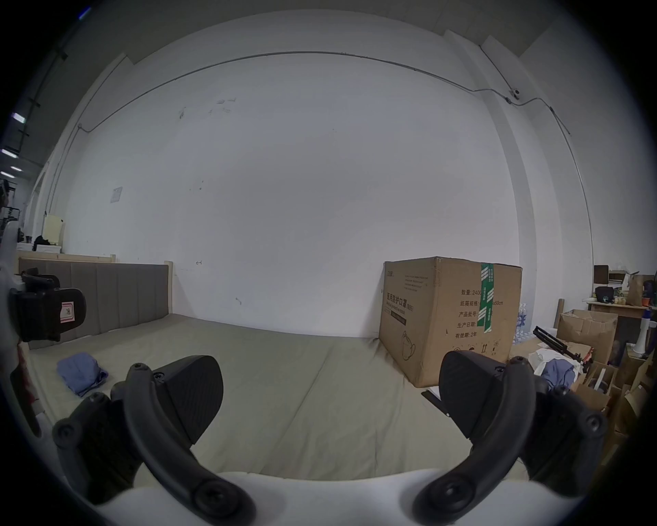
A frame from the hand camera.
How far does the spot at pixel (176,257) lie from the point of view of this shot?
a: 1.16 metres
b: 0.67 metres
Answer: a
What distance is there between the spot at pixel (427,344) and the spot at pixel (261,155)?
a: 3.49 metres
b: 1.48 metres
c: 5.37 metres
d: 2.28 metres
Answer: b
If I'm looking through this camera, how far away is the spot at pixel (349,178)?
a: 0.58 metres
b: 0.28 metres
c: 1.23 metres
d: 0.13 metres
Answer: c
Measure the straight-line distance from the spot at pixel (305,102) to the spot at pixel (236,127).
a: 1.22 metres
b: 0.59 metres
Answer: b
